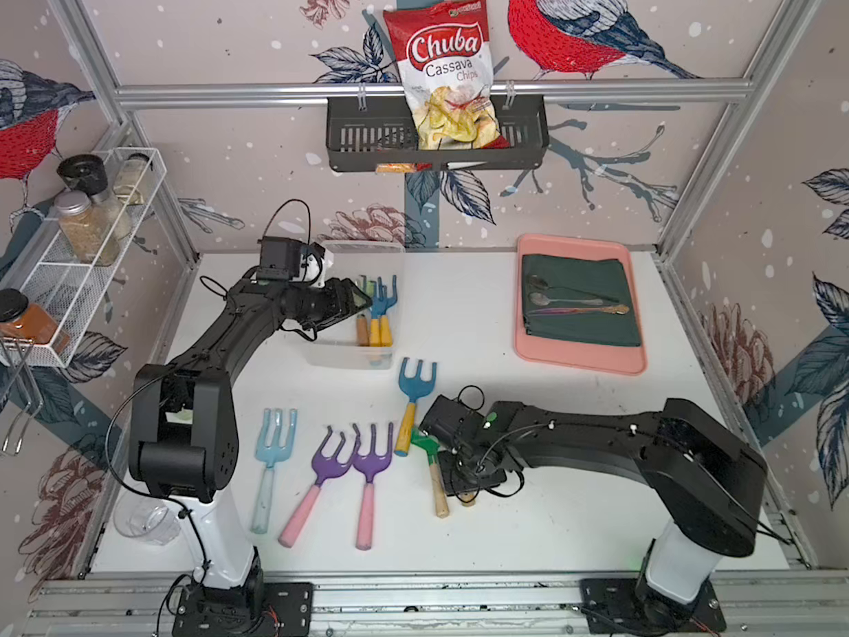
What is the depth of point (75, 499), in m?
0.856
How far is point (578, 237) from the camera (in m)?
1.259
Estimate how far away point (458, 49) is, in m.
0.841
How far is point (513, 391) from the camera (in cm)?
100.3
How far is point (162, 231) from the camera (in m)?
1.177
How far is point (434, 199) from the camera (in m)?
1.199
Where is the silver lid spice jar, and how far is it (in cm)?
(95, 239), 74.2 cm
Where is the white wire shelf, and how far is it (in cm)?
(39, 311), 63.7 cm
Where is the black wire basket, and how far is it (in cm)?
(359, 131), 96.2 cm
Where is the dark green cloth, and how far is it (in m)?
(564, 299), 1.131 m
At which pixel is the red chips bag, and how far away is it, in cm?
(444, 50), 83.0 cm
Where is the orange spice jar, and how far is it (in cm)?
(10, 314), 59.9 cm
